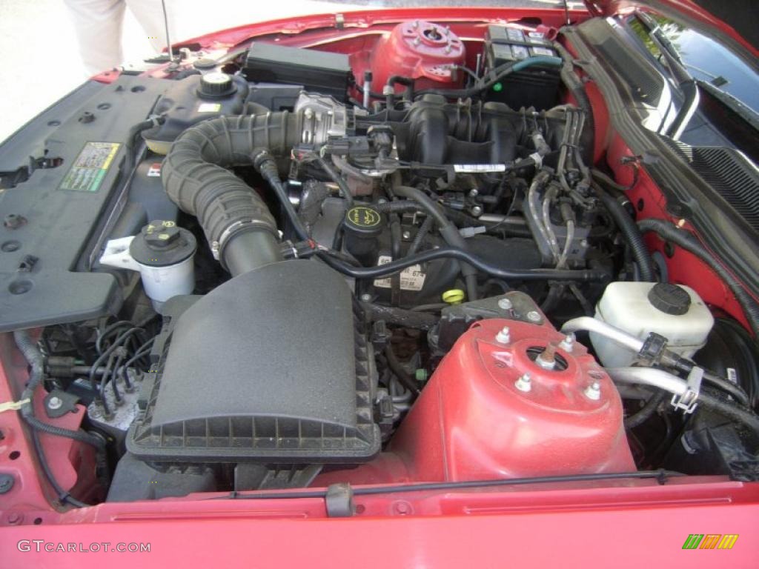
What does the hose clamp near (230, 232) measure lengthwise? (in feet) Tell me briefly. Answer: About 0.3 ft.
Range to the black air intake hose near (227, 191)? (in feet) Tell me briefly. Answer: Approximately 4.3 ft.
